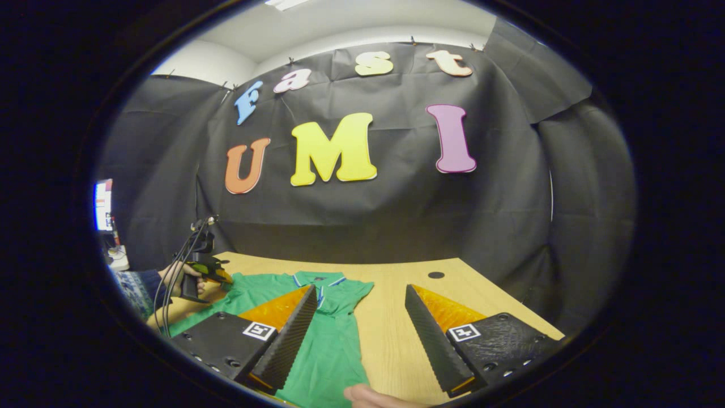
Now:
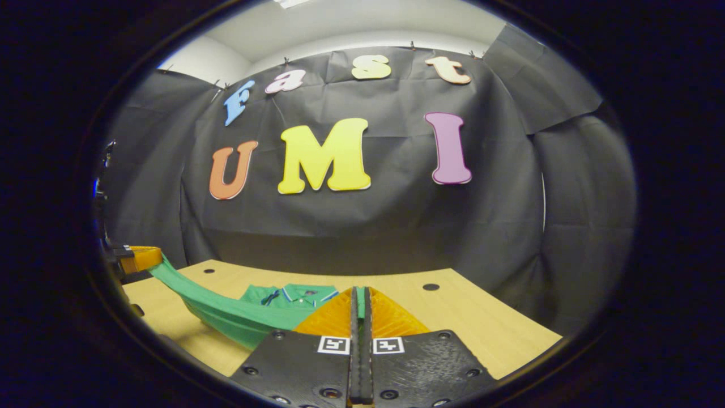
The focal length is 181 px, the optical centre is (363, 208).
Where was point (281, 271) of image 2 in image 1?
[292, 260]
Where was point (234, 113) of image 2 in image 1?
[245, 112]
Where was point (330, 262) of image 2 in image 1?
[340, 250]
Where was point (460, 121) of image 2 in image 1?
[462, 112]
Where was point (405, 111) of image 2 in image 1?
[409, 104]
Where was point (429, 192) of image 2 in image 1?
[433, 181]
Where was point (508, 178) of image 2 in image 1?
[513, 167]
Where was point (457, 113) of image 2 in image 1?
[460, 104]
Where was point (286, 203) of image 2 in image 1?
[299, 194]
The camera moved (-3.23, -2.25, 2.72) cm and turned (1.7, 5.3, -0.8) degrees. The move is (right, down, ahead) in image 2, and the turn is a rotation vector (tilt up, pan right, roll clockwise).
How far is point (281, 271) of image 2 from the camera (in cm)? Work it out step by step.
Match in image 1: (292, 260)
Lens distortion: too large to triangulate
Depth by eye: about 63.6 cm
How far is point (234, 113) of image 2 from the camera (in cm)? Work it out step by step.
Match in image 1: (245, 112)
Lens distortion: too large to triangulate
Depth by eye: about 68.4 cm
